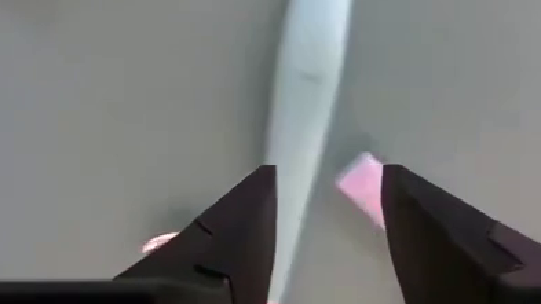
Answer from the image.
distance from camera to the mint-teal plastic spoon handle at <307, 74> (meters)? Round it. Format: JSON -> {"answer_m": 0.14}
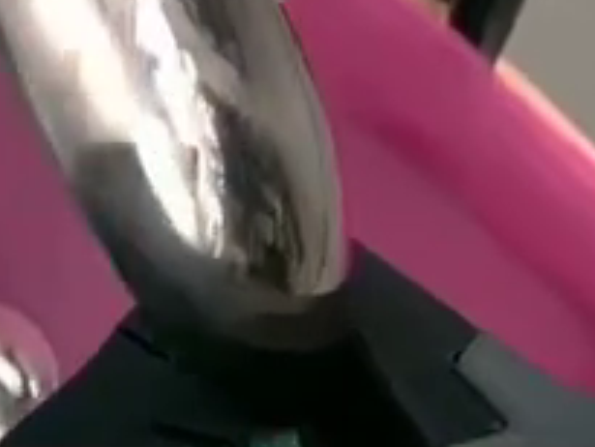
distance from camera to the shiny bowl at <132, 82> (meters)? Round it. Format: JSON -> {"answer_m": 0.07}
